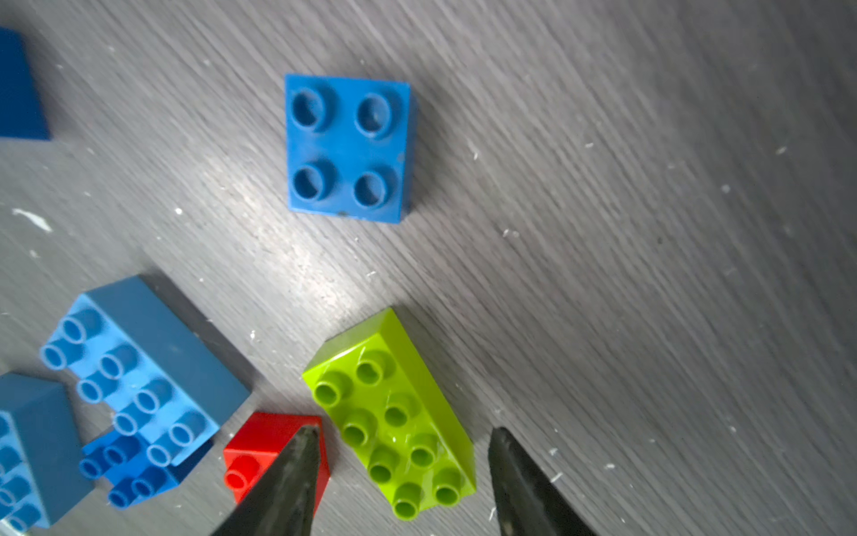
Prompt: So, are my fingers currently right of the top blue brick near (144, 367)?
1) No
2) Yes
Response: 2) Yes

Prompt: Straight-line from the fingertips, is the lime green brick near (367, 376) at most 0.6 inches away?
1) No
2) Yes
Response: 1) No

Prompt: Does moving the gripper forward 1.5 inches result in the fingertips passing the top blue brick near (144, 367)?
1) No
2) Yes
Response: 2) Yes

